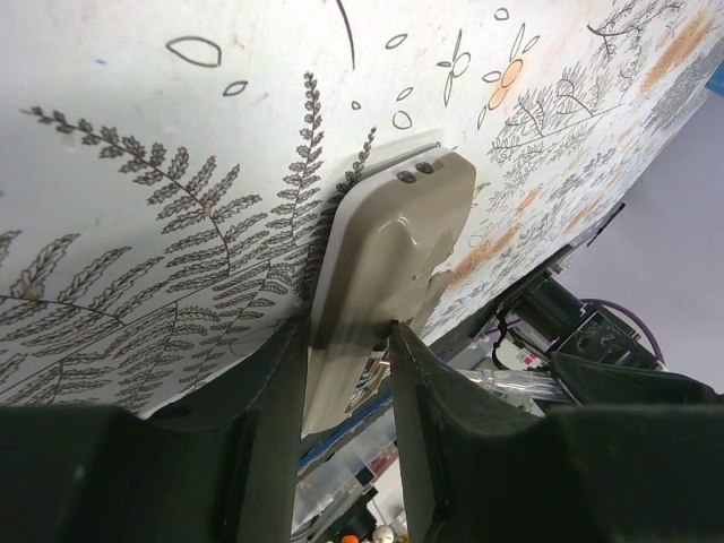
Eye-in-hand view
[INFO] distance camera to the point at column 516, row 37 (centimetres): 12.0
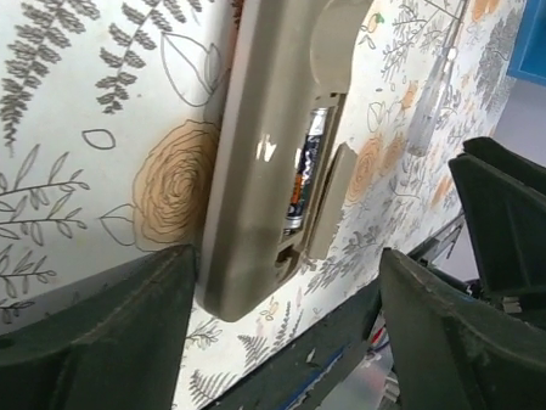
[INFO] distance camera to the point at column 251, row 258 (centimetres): 14.3
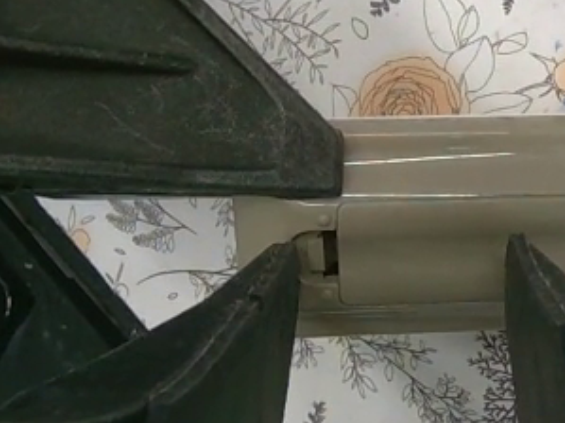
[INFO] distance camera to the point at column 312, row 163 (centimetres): 14.7
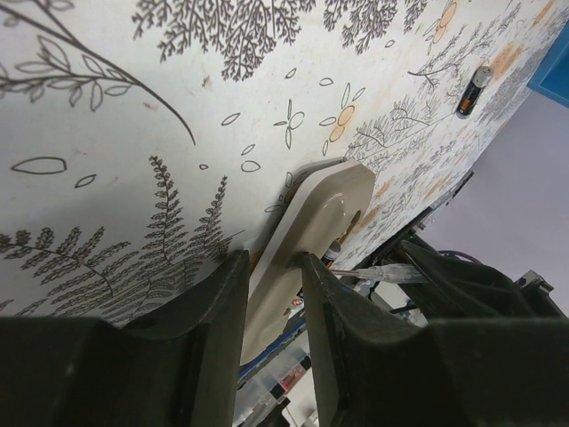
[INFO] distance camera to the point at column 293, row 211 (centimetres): 13.6
